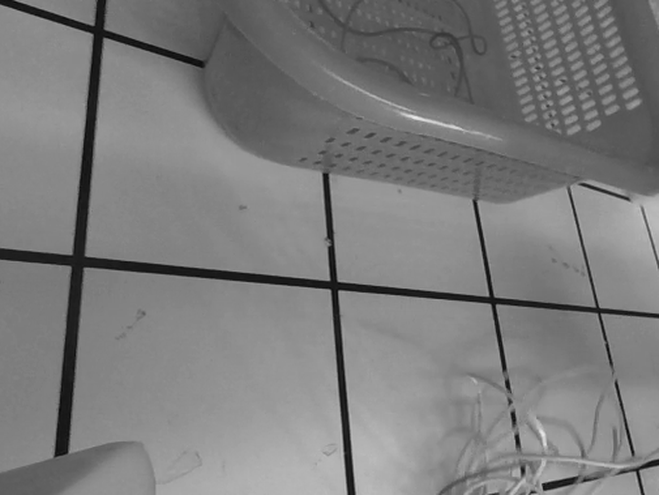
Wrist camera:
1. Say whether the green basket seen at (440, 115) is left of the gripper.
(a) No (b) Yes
(a)
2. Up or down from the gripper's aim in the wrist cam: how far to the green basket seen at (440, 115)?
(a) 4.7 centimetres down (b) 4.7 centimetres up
(b)
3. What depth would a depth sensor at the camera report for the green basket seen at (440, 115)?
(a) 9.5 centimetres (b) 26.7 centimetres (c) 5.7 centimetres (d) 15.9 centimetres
(d)
